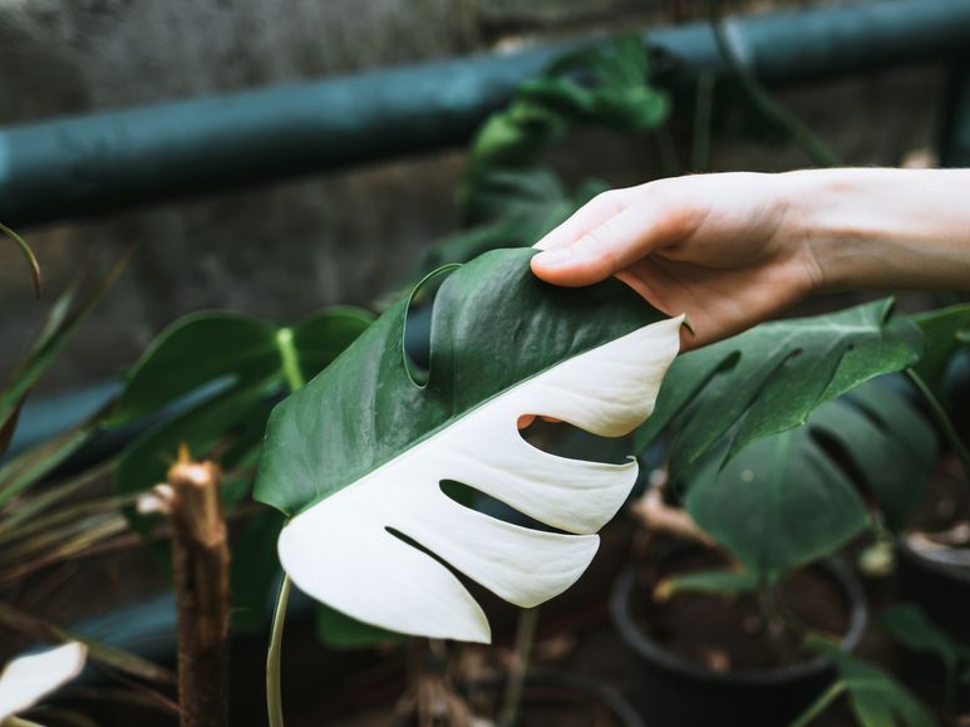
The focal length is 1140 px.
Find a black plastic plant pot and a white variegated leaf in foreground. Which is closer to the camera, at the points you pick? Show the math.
Black plastic plant pot: pixel (723, 696), depth ~ 85.1 cm
White variegated leaf in foreground: pixel (463, 438), depth ~ 44.8 cm
Comparison: 44.8 < 85.1
Closer: white variegated leaf in foreground
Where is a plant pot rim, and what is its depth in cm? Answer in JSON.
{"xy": [752, 674], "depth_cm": 84.3}
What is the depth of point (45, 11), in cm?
88.9
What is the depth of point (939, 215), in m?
0.525
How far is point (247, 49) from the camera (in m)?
0.982
